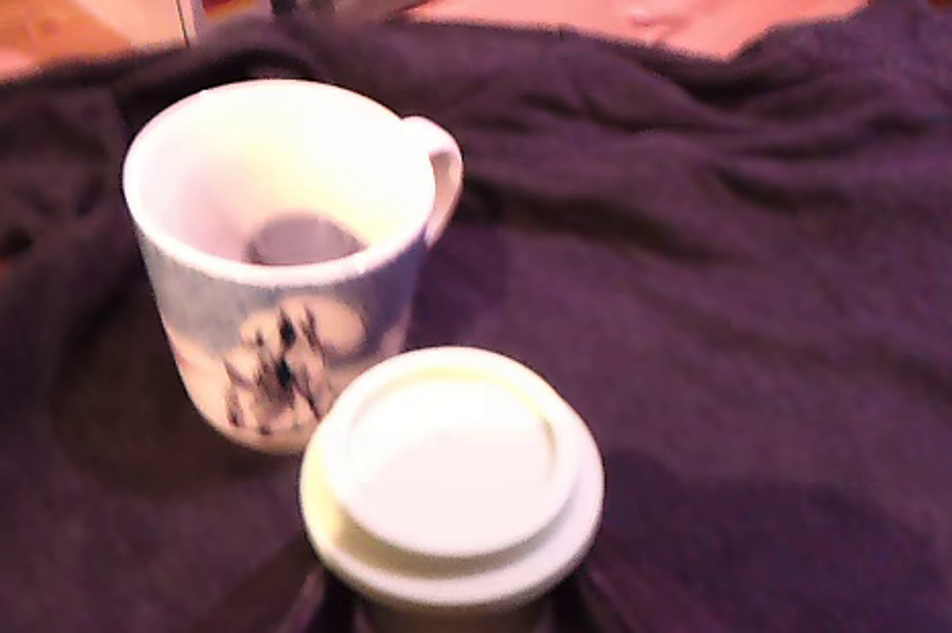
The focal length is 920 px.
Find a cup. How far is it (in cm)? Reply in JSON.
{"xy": [289, 205], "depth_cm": 28.5}
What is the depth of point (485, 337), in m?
0.318
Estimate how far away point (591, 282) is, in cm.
34.0
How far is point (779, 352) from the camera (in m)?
0.319
